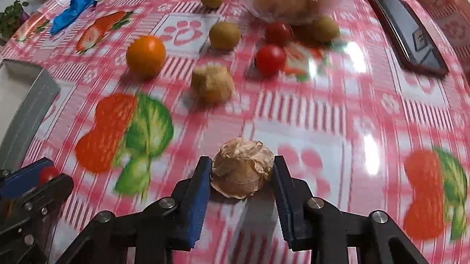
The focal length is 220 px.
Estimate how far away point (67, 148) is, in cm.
13.6
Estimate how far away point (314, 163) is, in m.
0.127
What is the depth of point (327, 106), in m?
0.150
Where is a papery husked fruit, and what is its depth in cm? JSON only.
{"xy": [242, 173], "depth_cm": 10.7}
